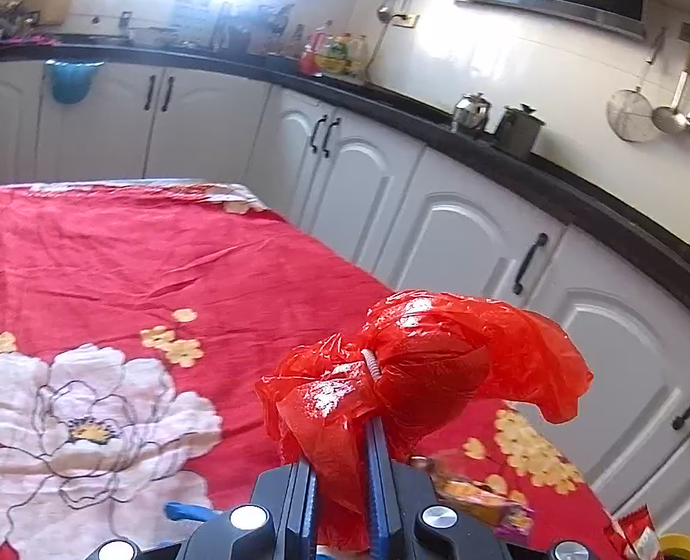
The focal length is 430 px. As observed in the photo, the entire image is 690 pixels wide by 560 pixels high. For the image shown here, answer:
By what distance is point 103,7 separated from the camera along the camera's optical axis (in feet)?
4.495

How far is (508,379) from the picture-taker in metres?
0.132

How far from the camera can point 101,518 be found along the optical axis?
154 mm

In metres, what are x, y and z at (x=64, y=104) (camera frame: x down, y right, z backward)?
(-0.610, -0.900, -1.089)

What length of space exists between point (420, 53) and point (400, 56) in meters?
0.119

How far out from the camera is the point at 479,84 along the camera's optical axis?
1.439 m

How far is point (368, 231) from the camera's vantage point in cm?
112.0

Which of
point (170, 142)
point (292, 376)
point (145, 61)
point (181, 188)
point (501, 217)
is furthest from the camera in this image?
point (170, 142)

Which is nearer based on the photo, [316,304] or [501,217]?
[316,304]

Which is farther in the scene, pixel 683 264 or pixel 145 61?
pixel 145 61

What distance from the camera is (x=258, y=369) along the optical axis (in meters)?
0.290

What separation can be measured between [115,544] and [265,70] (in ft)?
5.435

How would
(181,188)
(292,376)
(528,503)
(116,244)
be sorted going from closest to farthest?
(292,376) → (528,503) → (116,244) → (181,188)

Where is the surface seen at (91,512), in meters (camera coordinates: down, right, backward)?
(0.106, -0.121, -0.154)

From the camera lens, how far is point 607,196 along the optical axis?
1090mm

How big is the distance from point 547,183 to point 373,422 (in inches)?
28.21

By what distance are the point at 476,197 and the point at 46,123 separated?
4.307 feet

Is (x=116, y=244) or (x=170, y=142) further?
(x=170, y=142)

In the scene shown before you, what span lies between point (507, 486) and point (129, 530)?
0.809 ft

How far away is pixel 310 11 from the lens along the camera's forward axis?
1858 millimetres

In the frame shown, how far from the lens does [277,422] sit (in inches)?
5.05

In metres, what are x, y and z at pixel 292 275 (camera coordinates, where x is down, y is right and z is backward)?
(-0.005, -0.052, -0.418)

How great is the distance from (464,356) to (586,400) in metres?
0.680
